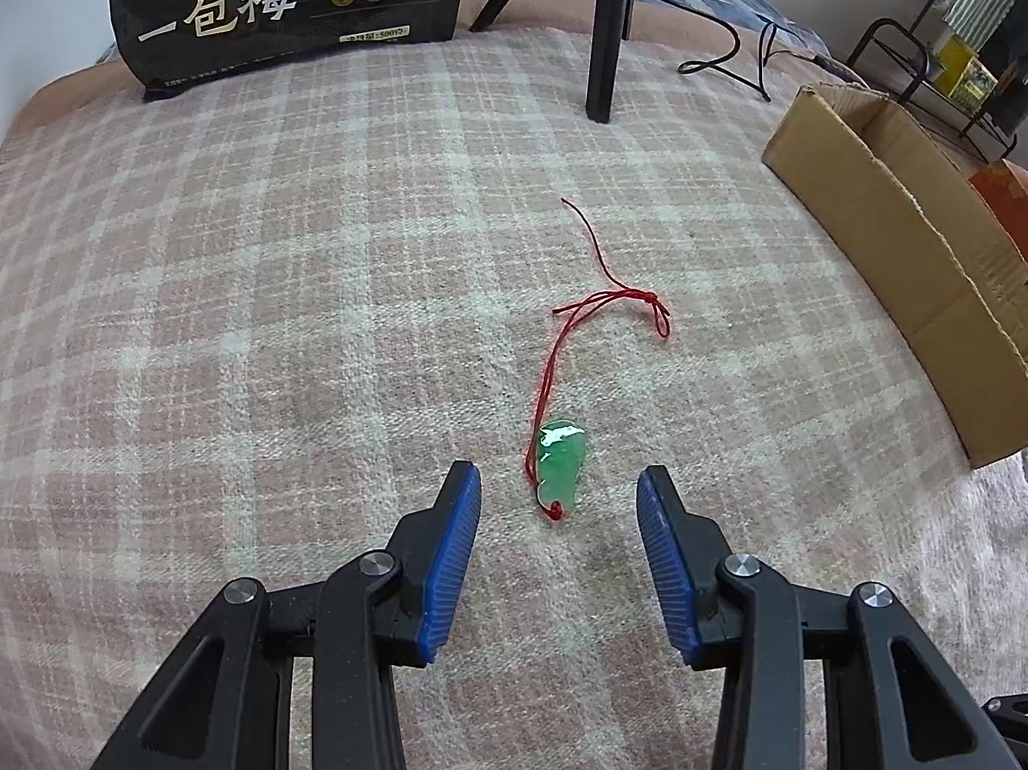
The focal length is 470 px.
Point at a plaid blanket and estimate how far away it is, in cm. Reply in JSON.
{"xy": [240, 312], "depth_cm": 14.5}
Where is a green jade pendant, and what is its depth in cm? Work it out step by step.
Pixel: (559, 441)
Endpoints: (554, 519), (564, 421)
Span in pixels = √((564 − 554)² + (519 − 421)²) = 99 px
True span ≈ 3.3 cm
Distance = focal length × true span ÷ span in pixels = 470 × 3.3 ÷ 99 = 15.7 cm
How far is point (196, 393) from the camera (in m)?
0.127
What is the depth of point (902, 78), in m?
1.525
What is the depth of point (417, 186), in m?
0.188
